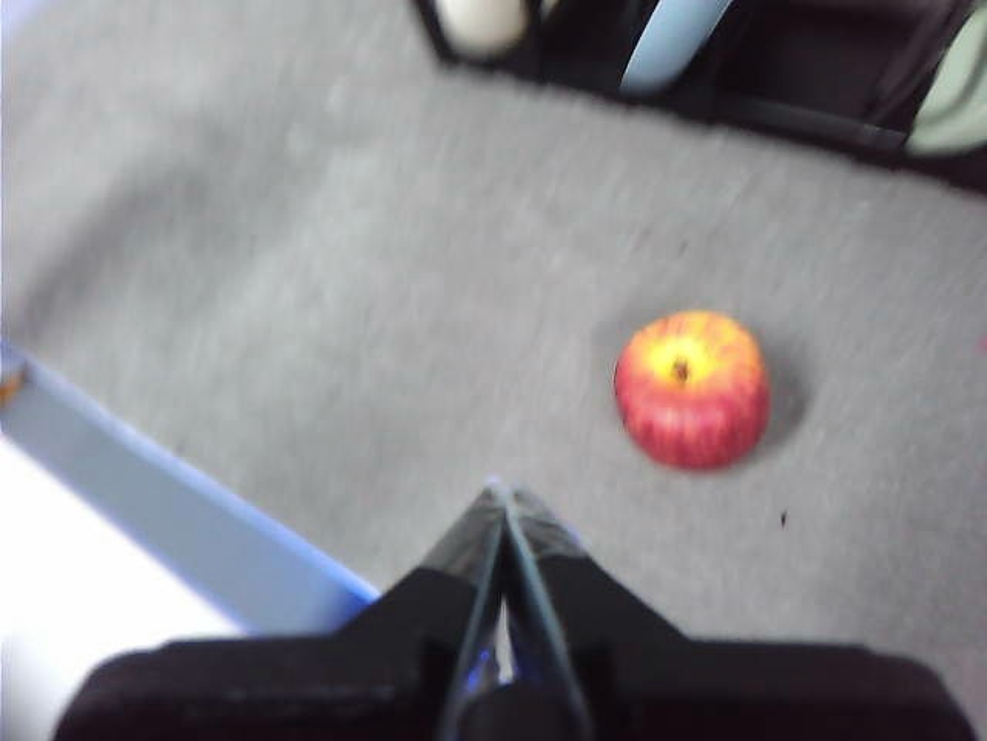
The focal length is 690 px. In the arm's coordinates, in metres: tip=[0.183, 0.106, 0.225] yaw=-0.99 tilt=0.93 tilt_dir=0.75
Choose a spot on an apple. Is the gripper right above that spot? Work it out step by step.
Apple: pixel (690, 378)
Going straight down, the gripper lands at: (605, 668)
Gap right in the image ~ 0.050 m
Gap up in the image ~ 0.109 m
Image right, in the arm's axes = (cos(yaw), sin(yaw)) = (cos(-0.99), sin(-0.99)) = (0.549, -0.836)
Image up, in the arm's axes = (-sin(yaw), cos(yaw)) = (0.836, 0.549)
Move = gap right * image right + gap up * image up = 0.050 * (0.549, -0.836) + 0.109 * (0.836, 0.549) = (0.119, 0.018) m
Goal = tip + move = (0.183, 0.106) + (0.119, 0.018) = (0.302, 0.124) m
Length of the move = sqrt(0.119**2 + 0.018**2) = 0.120 m
Lined up (within 0.02 m)? 0.120 >= 0.02, so no
